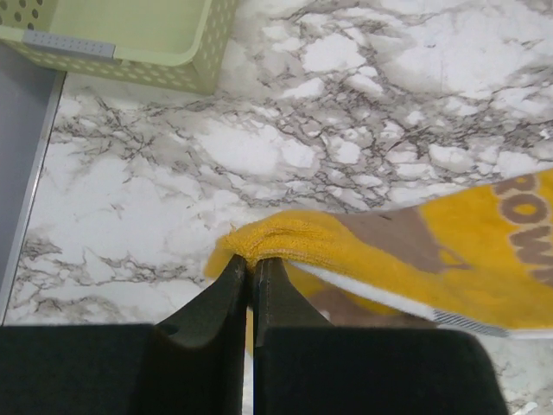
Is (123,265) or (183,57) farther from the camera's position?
(123,265)

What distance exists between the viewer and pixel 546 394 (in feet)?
0.966

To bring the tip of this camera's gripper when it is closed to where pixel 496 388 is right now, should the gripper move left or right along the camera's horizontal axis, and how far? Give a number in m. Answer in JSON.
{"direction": "right", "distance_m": 0.027}

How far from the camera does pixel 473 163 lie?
1.079 feet

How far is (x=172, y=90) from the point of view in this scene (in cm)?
36.6

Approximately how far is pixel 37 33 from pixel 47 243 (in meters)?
0.184

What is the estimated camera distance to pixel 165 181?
352 millimetres

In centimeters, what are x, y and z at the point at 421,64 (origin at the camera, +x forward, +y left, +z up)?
(34.8, -13.4, 13.2)

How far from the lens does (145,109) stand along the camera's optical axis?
36.5 centimetres

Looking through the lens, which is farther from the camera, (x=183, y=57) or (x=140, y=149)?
(x=140, y=149)

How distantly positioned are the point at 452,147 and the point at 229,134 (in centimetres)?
20.2

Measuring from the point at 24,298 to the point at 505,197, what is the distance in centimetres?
44.4

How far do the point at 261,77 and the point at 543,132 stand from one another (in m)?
0.257

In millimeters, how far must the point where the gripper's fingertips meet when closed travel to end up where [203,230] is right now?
200

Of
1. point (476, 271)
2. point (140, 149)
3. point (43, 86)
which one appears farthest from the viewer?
point (43, 86)

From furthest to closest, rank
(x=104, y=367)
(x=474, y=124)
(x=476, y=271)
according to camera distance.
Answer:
(x=474, y=124), (x=476, y=271), (x=104, y=367)

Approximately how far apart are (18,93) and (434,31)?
41.1cm

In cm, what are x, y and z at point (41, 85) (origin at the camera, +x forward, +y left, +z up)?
(39.4, 25.0, 13.0)

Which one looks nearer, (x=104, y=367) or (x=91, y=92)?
(x=104, y=367)

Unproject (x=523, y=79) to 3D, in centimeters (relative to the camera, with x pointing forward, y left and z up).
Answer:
(33.7, -22.2, 11.5)

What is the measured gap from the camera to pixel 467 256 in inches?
12.41

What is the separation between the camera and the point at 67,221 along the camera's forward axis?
0.354m

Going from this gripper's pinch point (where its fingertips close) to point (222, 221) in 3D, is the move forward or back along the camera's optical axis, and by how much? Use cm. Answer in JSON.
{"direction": "forward", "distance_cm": 19.2}

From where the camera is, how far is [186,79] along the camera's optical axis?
32.6 cm

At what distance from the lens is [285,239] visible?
14.2cm

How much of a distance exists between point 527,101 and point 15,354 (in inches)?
15.90

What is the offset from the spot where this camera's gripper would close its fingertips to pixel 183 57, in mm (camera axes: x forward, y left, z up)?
(129, 61, 132)
